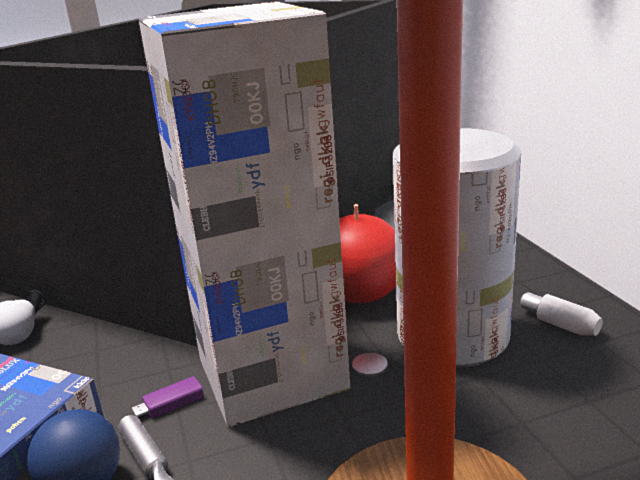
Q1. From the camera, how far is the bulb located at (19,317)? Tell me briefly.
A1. Seen from the camera, the bulb located at (19,317) lies at a depth of 41.6 centimetres.

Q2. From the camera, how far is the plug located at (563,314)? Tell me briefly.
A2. Seen from the camera, the plug located at (563,314) lies at a depth of 39.0 centimetres.

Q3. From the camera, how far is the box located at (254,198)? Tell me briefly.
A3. Seen from the camera, the box located at (254,198) lies at a depth of 29.7 centimetres.

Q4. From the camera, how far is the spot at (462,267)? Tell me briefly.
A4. Seen from the camera, the spot at (462,267) lies at a depth of 34.0 centimetres.

